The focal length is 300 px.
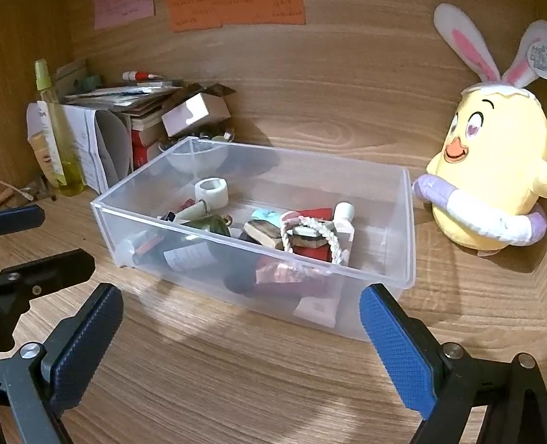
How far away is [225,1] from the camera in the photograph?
1.084 ft

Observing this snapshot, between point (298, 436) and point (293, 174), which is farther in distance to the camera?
point (293, 174)

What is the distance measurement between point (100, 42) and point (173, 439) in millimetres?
600

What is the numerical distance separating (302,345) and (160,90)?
0.347 meters

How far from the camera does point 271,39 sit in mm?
349

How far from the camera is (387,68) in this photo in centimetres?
32.6

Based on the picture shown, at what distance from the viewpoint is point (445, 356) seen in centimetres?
7.0

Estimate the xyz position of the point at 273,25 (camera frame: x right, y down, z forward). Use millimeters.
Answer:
(6, -259, 337)

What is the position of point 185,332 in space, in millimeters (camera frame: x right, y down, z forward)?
(-67, 88, 218)

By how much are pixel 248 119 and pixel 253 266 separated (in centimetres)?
29.2

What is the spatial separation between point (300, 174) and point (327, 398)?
0.224m

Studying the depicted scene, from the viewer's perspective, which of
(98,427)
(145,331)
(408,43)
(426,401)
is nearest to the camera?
(426,401)

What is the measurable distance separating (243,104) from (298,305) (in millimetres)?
317

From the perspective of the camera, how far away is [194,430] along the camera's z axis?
154mm

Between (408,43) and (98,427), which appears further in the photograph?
(408,43)

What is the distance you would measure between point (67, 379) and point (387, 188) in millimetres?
305

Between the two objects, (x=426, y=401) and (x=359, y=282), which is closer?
(x=426, y=401)

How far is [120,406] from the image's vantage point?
0.522 ft

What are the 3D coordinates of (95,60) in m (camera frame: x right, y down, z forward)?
(-0.335, -0.309, 0.439)

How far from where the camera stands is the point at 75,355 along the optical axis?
6.5 centimetres

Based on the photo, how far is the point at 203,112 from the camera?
0.364 m

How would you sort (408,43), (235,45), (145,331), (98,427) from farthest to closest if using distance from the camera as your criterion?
(235,45) → (408,43) → (145,331) → (98,427)

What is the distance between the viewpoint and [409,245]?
188 millimetres
